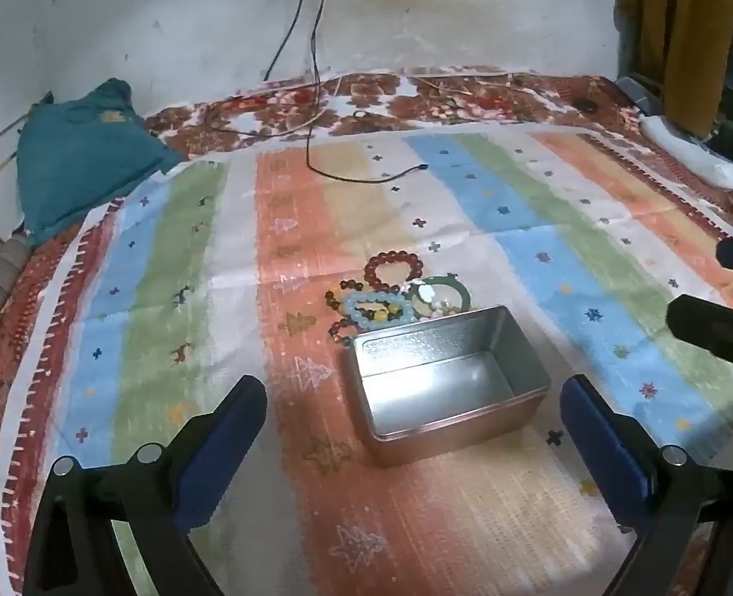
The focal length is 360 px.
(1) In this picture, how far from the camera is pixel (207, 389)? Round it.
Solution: 32 cm
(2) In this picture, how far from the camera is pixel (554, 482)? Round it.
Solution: 24 cm
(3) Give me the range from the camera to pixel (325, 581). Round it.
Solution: 20 cm
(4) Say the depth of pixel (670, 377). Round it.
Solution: 29 cm
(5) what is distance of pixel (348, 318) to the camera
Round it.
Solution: 39 cm
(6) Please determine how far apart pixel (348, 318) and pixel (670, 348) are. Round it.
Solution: 39 cm
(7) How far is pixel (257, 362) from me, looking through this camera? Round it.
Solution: 34 cm
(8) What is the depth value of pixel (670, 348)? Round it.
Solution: 32 cm
